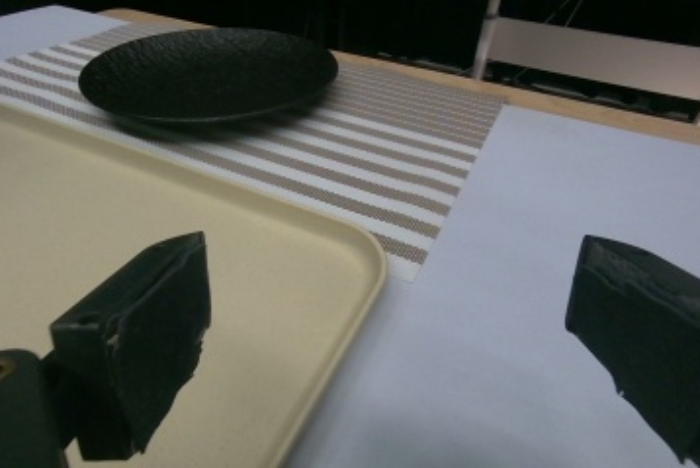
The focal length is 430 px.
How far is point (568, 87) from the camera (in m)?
1.913
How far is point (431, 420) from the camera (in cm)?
16.0
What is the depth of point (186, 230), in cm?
23.0
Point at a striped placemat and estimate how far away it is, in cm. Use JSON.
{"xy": [364, 155], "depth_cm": 30.1}
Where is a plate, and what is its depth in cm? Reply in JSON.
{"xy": [223, 73], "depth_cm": 38.2}
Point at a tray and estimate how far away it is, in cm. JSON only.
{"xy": [57, 200], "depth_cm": 24.5}
